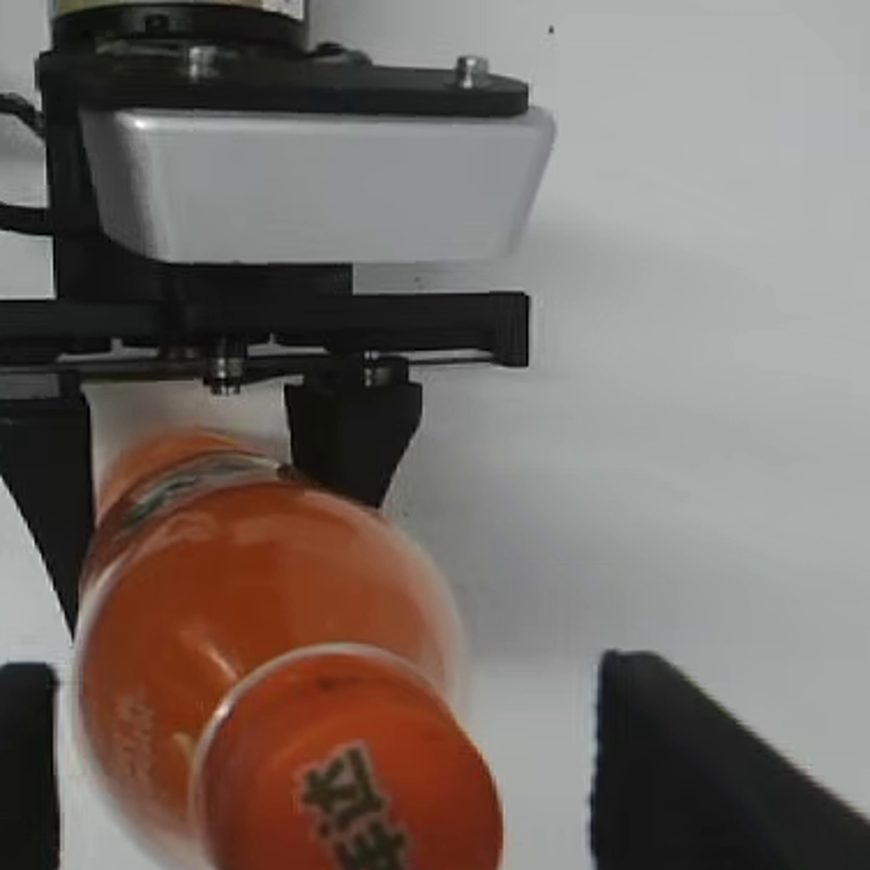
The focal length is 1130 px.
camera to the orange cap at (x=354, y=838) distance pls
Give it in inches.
About 4.3 inches
